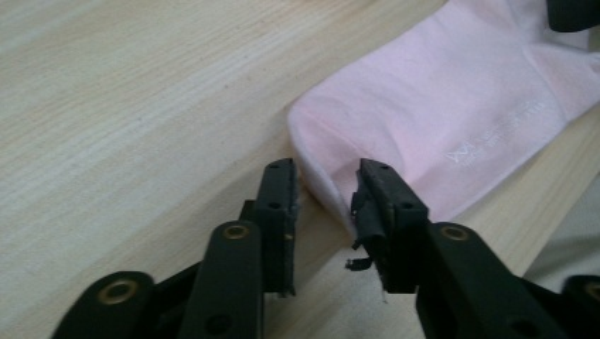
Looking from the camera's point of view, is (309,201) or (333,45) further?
(333,45)

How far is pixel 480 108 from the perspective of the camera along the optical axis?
12.9 cm

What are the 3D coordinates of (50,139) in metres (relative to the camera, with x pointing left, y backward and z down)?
(0.085, -0.104, -0.010)

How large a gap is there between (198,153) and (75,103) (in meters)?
0.05

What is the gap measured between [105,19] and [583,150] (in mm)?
221

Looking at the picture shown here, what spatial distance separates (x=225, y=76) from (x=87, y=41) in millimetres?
53

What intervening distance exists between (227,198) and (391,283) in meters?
0.06

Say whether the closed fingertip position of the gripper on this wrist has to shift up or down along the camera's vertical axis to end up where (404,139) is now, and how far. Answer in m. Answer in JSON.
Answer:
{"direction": "up", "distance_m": 0.019}

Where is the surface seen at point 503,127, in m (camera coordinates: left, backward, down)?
(-0.086, -0.129, -0.018)

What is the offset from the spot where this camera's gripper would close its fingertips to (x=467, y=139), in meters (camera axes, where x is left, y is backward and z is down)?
(-0.057, -0.008, -0.020)

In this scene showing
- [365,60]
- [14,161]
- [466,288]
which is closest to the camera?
[466,288]

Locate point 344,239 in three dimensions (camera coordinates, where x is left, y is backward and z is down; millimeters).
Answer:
(-16, -113, 26)

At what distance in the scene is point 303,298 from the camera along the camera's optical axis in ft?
0.34

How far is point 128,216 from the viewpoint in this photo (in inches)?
4.01

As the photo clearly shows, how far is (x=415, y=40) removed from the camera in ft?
0.47

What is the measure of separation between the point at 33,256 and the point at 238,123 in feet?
0.25

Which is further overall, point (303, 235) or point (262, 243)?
point (303, 235)

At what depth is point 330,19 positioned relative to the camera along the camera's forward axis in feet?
0.46

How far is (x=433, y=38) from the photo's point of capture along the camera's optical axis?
0.15 metres

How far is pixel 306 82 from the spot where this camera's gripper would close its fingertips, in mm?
47

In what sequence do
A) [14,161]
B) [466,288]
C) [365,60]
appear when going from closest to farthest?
[466,288] → [14,161] → [365,60]

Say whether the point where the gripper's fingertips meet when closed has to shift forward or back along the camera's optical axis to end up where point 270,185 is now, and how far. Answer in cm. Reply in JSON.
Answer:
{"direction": "back", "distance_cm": 3.4}

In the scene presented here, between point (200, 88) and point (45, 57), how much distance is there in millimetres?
55

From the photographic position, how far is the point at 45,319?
0.09m

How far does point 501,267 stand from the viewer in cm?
5.7

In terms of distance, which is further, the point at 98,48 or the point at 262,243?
the point at 98,48

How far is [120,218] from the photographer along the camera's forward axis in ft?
0.33
